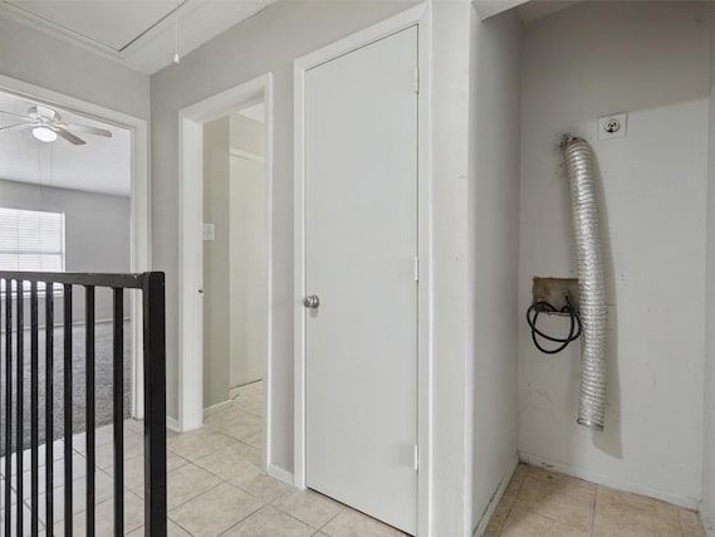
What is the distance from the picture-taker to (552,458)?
1991 millimetres

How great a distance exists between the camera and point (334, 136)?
172 centimetres

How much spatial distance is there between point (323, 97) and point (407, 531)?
191 cm

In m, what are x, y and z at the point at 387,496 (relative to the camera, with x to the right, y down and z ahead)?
(0.13, 0.96, 1.59)

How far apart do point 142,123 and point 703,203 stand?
10.9ft

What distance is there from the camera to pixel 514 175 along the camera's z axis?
1.96 m

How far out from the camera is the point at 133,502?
5.88ft

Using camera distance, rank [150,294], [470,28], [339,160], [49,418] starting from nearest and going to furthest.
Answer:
[150,294]
[49,418]
[470,28]
[339,160]

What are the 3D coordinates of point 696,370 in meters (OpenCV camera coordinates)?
(1.52, 0.45, 1.65)

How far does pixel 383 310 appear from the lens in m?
1.60

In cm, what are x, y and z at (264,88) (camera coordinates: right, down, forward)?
(-49, -96, 203)

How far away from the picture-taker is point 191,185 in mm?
2513

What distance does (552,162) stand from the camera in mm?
1985

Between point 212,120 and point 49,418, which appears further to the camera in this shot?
point 212,120

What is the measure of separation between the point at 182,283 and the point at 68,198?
592 cm

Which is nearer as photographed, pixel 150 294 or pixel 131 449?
pixel 150 294

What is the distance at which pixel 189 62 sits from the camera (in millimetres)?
2478

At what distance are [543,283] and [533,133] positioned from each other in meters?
0.82

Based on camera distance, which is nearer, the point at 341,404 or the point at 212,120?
the point at 341,404

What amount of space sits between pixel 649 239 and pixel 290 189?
5.69 ft

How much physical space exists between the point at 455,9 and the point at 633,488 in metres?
2.26

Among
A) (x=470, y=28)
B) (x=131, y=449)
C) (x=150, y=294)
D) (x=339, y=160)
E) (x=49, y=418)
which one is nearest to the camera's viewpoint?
(x=150, y=294)

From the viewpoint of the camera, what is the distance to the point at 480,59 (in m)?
1.47
